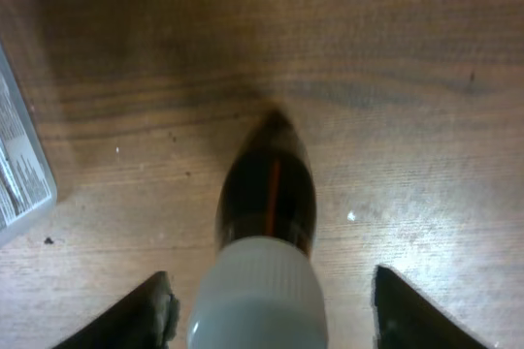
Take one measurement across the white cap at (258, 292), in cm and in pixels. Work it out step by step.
Physical size ≈ 2.7 cm
Edge pixels: (198, 292), (321, 292)
Size in the image = 321 - 198 = 123 px
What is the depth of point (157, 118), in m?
0.162
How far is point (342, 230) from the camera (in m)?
0.177
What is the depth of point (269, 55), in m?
0.148
